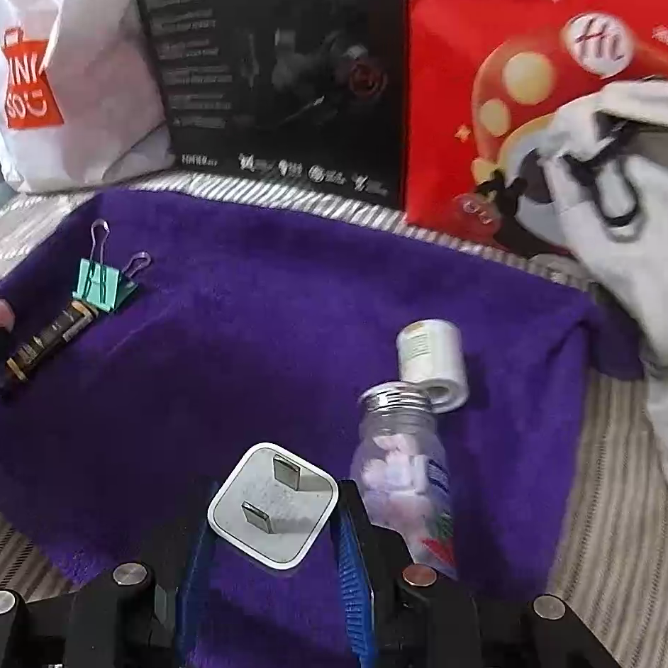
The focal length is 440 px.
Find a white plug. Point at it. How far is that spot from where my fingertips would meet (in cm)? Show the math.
Where the fingertips would meet: pixel (278, 500), depth: about 12.9 cm
White plug: pixel (274, 508), depth: about 10.1 cm
Ahead = object depth - fingertip depth = 10.1 - 12.9 = -2.8 cm
Right of the fingertips: about -0.1 cm
Down from the fingertips: about -0.6 cm
Straight-line distance = sqrt(ahead^2 + right^2 + down^2) = sqrt((-2.8)^2 + (-0.1)^2 + (-0.6)^2) = 2.9 cm
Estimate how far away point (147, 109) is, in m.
0.319
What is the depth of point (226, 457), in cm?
18.8
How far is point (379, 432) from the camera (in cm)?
15.6
